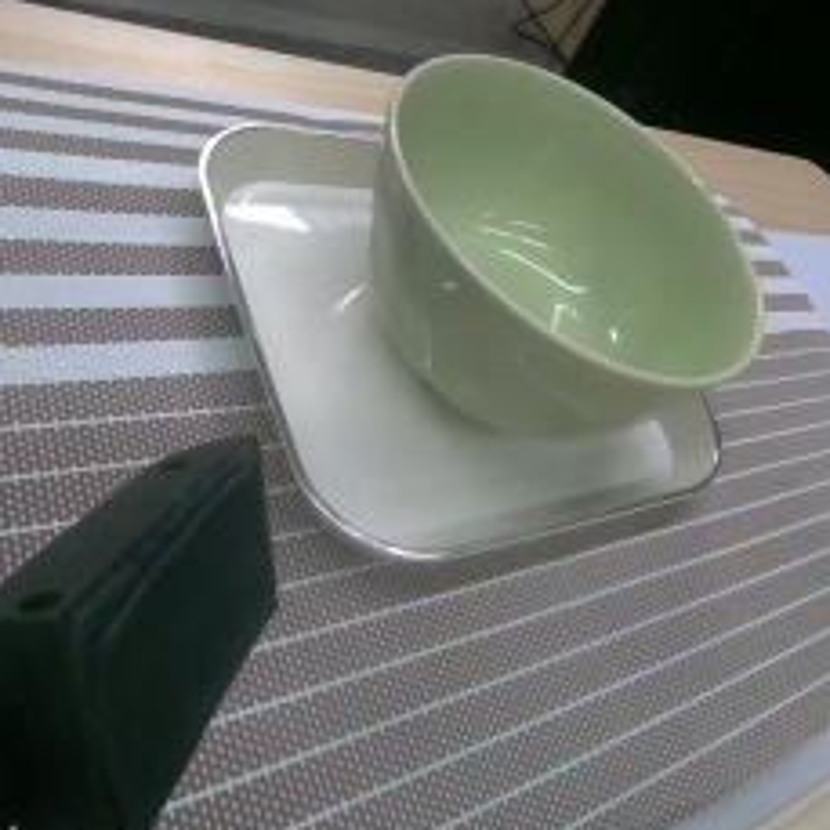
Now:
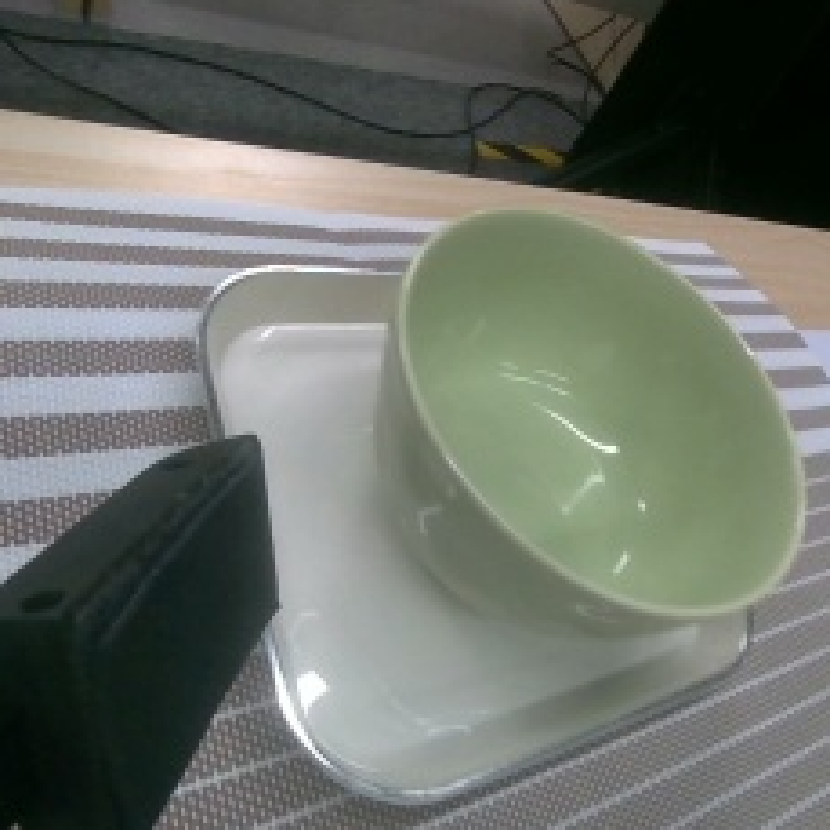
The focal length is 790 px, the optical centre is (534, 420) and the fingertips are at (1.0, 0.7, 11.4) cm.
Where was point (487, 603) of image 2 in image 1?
[483, 407]
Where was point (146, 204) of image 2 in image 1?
[138, 85]
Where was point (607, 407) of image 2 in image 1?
[577, 253]
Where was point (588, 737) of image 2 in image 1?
[574, 526]
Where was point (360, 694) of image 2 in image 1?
[371, 488]
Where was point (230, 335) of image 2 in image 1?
[227, 186]
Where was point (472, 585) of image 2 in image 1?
[466, 381]
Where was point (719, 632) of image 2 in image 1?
[687, 453]
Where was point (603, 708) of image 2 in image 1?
[587, 509]
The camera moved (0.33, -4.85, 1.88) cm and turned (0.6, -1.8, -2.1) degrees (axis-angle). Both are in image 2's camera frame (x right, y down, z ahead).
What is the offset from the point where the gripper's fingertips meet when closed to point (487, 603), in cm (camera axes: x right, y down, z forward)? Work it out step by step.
In image 1: (483, 407)
Lens distortion: small
Without the rotation = (483, 407) rotated by (-0.6, 1.8, 2.1) degrees = (508, 414)
Disparity in y = 414 - 603 = -189 px
Pixels from centre = 414 - 420 = -6 px
Depth = (focal length · move down - pixels from centre · move ahead) / disparity = (790 · (-4.85) - (-6) · 1.88) / (-189) = (-3831.5 - (-11.28)) / (-189) = -3820.22 / (-189) = 20.2 cm
Right of the camera = (x - centre x) · depth / focal length = (487 - 534) · 20.2 / 790 = -1.2 cm
Down from the camera = (y - centre y) · depth / focal length = (603 - 420) · 20.2 / 790 = 4.7 cm
From the fingertips = (right, down, depth) - fingertips = (-1.2, 4.7, 20.2) - (1.0, 0.7, 11.4) = (-2.2, 4.0, 8.8) cm
Between the fingers? no
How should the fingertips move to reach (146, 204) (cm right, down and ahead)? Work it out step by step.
In image 1: (138, 85)
Lens distortion: small
Without the rotation = (138, 85) rotated by (-0.6, 1.8, 2.1) degrees = (182, 86)
Disparity in y = 86 - 204 = -118 px
Pixels from centre = 86 - 420 = -334 px
Depth = (focal length · move down - pixels from centre · move ahead) / disparity = (790 · (-4.85) - (-334) · 1.88) / (-118) = (-3831.5 - (-627.92)) / (-118) = -3203.58 / (-118) = 27.1 cm
Right of the camera = (x - centre x) · depth / focal length = (146 - 534) · 27.1 / 790 = -13.3 cm
Down from the camera = (y - centre y) · depth / focal length = (204 - 420) · 27.1 / 790 = -7.4 cm
From the fingertips = (right, down, depth) - fingertips = (-13.3, -7.4, 27.1) - (1.0, 0.7, 11.4) = (-14.3, -8.1, 15.7) cm
Between the fingers? no
